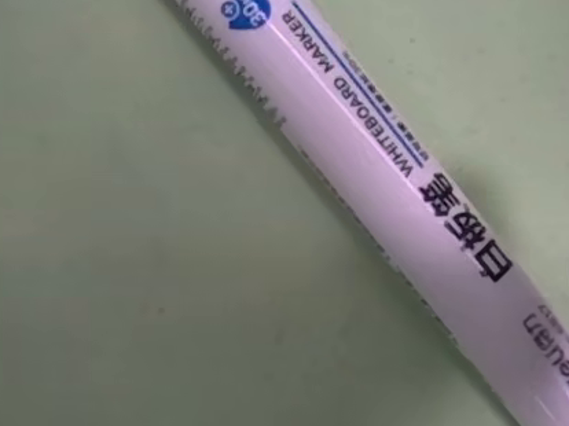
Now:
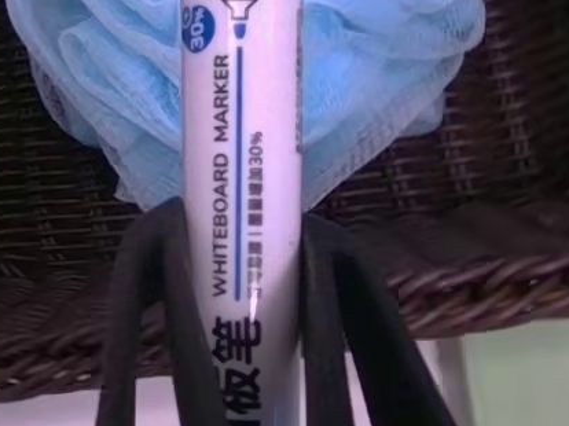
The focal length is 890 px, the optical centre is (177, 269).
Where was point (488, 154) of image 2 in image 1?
out of view
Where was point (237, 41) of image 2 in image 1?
moved
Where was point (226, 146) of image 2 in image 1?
moved
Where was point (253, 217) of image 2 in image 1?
moved
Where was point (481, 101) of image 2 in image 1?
out of view
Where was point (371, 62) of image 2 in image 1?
out of view
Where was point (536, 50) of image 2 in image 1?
out of view
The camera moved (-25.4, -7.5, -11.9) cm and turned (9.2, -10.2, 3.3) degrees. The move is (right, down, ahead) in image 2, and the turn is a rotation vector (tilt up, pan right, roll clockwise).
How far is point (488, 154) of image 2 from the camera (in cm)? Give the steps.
Same point in image 1: out of view, so can't triangulate
Depth ~ 31.3 cm
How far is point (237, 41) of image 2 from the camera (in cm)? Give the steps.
Same point in image 1: it moved, so can't triangulate
Depth ~ 12.3 cm
